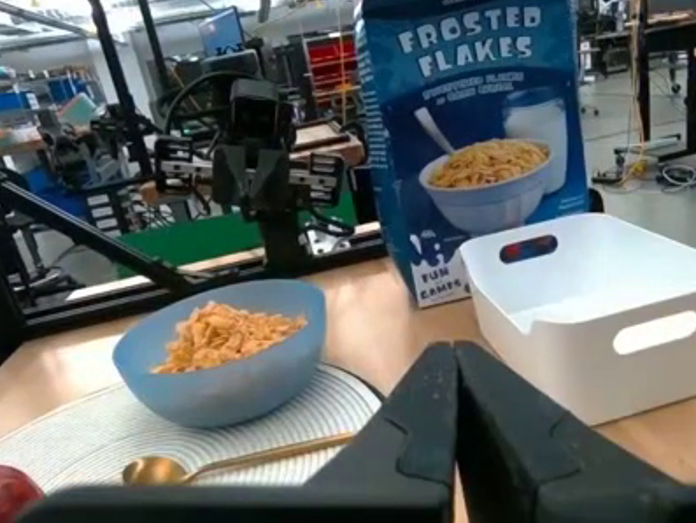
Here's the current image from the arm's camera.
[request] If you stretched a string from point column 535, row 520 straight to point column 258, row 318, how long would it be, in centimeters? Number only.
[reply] 40.7
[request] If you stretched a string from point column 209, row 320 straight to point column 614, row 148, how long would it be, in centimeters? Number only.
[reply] 456.9
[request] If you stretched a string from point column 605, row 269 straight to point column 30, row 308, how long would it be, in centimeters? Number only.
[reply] 70.2
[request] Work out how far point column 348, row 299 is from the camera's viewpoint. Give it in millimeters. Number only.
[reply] 646
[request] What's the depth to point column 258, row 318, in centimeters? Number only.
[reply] 45.6
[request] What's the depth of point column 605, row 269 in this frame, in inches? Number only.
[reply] 19.2
